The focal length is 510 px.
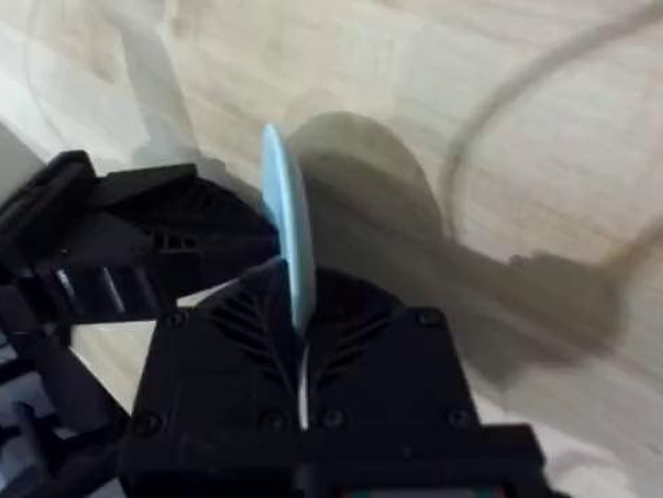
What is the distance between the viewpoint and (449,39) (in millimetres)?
182

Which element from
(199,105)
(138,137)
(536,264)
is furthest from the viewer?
(138,137)

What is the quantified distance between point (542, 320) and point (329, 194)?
105 mm

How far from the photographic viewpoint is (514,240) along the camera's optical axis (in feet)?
0.628

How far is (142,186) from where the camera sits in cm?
24.8

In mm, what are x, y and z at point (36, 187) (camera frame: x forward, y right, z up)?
(229, -139, 29)

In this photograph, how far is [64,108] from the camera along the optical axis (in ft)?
1.229

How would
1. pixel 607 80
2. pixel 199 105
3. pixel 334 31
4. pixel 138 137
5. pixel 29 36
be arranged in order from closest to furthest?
pixel 607 80 → pixel 334 31 → pixel 199 105 → pixel 138 137 → pixel 29 36

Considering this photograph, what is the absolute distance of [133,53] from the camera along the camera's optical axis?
11.82 inches

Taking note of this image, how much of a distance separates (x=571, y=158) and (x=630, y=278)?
0.144ft

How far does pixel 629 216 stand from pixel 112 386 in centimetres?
45.9

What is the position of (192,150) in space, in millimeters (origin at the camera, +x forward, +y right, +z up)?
(293, -82, 58)

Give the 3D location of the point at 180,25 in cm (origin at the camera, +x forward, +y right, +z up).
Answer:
(26.7, -8.2, 12.1)

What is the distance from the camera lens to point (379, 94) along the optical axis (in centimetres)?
20.7

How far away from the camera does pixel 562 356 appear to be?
7.67 inches

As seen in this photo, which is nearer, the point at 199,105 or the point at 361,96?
the point at 361,96

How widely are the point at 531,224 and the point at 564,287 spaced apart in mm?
25

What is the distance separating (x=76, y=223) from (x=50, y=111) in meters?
0.219

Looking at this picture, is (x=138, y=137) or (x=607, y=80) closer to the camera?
(x=607, y=80)

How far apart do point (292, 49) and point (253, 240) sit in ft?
0.289

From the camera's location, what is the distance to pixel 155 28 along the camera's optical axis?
280 millimetres

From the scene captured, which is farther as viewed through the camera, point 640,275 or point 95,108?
point 95,108

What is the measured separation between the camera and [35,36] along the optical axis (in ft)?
1.218
